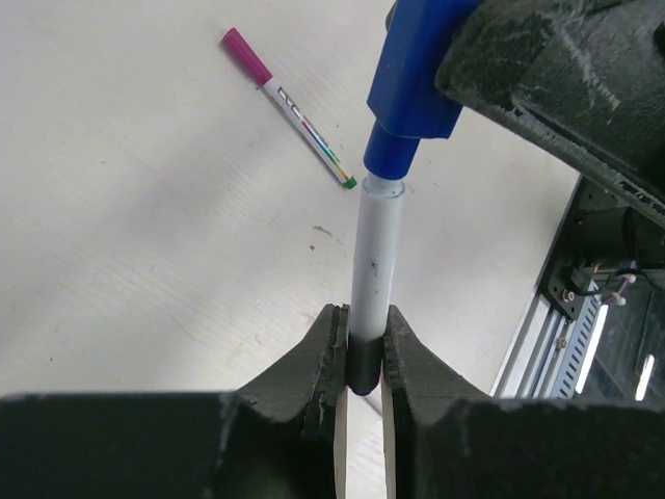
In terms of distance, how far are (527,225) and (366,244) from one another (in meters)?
0.429

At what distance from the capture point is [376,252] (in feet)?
0.309

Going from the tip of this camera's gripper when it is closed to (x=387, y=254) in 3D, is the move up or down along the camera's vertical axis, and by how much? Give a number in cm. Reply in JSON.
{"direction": "up", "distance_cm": 1.9}

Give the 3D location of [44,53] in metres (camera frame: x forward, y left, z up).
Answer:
(0.269, 0.163, 0.111)

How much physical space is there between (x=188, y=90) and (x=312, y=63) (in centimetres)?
10.1

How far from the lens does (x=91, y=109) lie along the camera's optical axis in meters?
0.278

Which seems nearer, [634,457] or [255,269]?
[634,457]

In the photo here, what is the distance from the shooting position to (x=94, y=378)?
10.53 inches

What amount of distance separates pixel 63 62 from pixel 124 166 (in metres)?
0.065

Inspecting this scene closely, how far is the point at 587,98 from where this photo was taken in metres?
0.070

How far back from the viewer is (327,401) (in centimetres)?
7.5

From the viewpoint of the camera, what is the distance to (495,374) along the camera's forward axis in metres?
0.432

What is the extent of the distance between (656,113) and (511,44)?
3.6 cm

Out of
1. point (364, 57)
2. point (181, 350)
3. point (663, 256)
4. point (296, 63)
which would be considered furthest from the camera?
point (663, 256)

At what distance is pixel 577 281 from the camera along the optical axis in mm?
500

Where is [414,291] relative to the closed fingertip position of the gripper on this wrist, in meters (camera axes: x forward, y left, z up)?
(0.239, -0.060, -0.017)

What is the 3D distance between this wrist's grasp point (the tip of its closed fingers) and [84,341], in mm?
195

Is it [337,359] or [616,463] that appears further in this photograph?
[337,359]

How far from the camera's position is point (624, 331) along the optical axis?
0.554 meters

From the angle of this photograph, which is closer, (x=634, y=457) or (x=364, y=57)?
(x=634, y=457)

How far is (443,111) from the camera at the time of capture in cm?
7.4

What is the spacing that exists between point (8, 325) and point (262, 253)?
146 millimetres

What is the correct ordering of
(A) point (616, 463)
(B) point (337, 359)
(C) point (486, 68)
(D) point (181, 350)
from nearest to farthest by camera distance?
1. (A) point (616, 463)
2. (C) point (486, 68)
3. (B) point (337, 359)
4. (D) point (181, 350)

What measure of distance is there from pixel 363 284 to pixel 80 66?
0.262 m

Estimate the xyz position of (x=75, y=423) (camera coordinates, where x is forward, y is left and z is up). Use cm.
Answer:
(3.4, 1.9, -1.3)

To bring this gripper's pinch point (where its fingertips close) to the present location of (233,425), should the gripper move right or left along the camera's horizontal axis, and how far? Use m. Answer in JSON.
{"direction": "left", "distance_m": 0.019}

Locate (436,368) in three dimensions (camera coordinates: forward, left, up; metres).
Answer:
(0.087, -0.021, -0.023)
